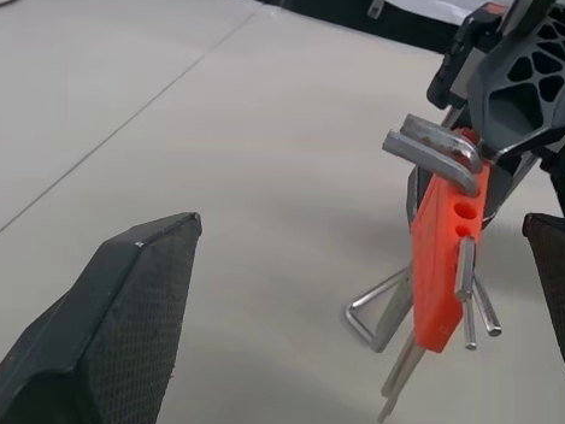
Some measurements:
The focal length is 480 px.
**Any hex key holder in view? Reply YES or NO.**
YES.

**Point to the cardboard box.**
I can't spot any cardboard box.

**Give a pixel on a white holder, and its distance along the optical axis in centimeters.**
I can't tell, because I don't see any white holder.

